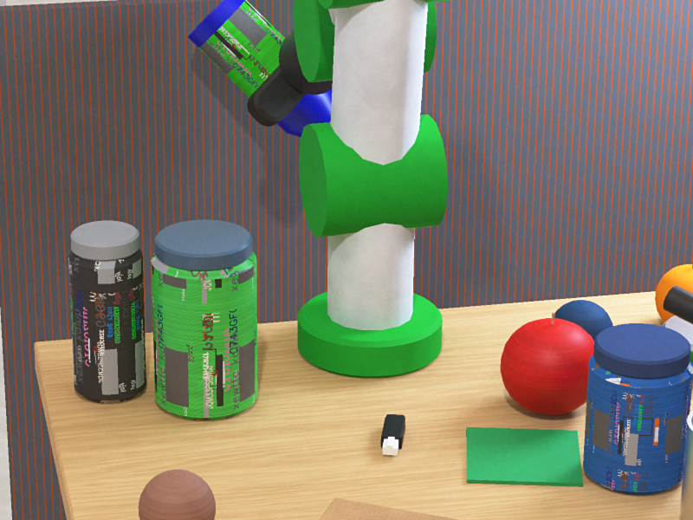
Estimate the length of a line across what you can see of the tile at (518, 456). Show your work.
Physical size ≈ 9.0 cm
Endpoints: (466, 455), (579, 458)
Size in pixels = √((579 - 466)² + (458 - 455)²) = 113 px
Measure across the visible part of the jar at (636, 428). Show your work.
Physical size ≈ 13.2 cm
Endpoints: (633, 494), (643, 323)
Size in pixels = √((643 - 633)² + (494 - 323)²) = 171 px
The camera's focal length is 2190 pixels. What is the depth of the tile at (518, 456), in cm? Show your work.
Depth = focal length × physical size / size in pixels = 2190 × 9.0 / 113 = 174.4 cm
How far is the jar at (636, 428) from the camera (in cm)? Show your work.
Depth = focal length × physical size / size in pixels = 2190 × 13.2 / 171 = 169.1 cm
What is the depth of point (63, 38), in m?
2.185
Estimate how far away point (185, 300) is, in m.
1.753
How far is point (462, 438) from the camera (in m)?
1.774
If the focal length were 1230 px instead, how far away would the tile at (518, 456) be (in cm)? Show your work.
Depth = focal length × physical size / size in pixels = 1230 × 9.0 / 113 = 98.0 cm
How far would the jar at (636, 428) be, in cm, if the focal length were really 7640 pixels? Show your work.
Depth = focal length × physical size / size in pixels = 7640 × 13.2 / 171 = 589.8 cm
